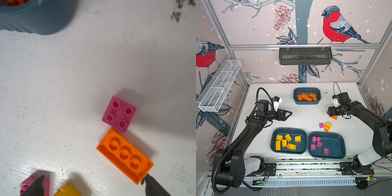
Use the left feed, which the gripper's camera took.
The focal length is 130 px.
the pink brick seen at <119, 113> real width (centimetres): 3.1
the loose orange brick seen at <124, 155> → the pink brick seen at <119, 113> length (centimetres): 5.1
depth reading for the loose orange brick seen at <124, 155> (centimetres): 16.0
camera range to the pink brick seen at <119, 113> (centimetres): 15.1
